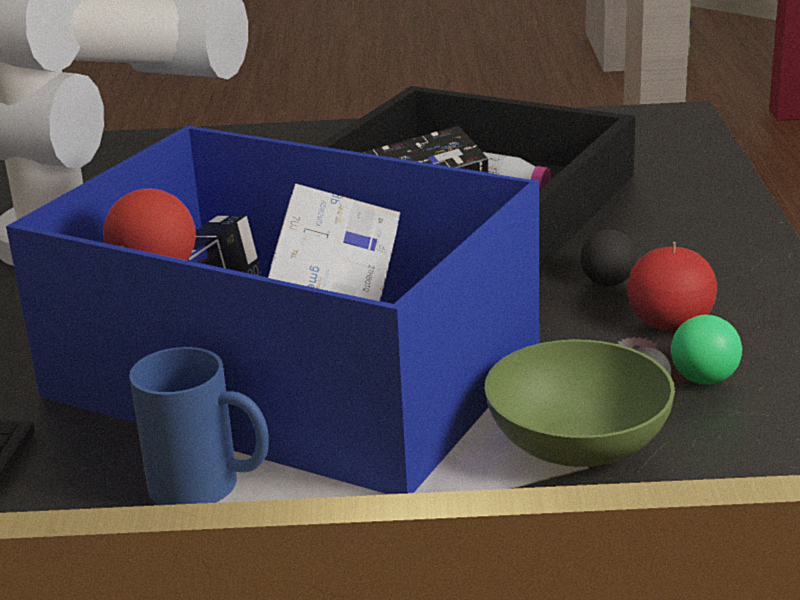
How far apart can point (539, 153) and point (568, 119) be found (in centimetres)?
6.2

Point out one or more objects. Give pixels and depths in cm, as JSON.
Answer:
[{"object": "mug", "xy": [190, 426], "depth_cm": 104.3}]

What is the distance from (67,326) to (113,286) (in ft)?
0.26

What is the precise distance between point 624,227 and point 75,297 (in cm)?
63.2

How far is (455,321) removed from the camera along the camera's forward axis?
1.09 metres

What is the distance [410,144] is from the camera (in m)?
1.48

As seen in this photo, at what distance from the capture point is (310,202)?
1.20 metres

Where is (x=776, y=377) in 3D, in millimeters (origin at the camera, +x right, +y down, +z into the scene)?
(334, 69, 1213)

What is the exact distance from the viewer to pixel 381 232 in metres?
1.20

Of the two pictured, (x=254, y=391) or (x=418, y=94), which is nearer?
(x=254, y=391)

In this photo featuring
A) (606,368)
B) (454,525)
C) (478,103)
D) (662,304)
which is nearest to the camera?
(454,525)

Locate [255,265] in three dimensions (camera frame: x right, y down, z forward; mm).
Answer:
(-141, -34, 1337)

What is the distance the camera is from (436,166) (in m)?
1.24

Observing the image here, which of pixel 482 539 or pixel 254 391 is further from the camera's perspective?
pixel 254 391

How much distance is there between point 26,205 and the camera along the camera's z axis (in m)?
1.47

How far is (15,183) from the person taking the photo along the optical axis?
146.9cm

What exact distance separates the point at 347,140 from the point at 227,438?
0.60 m

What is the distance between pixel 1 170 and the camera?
1.75 metres
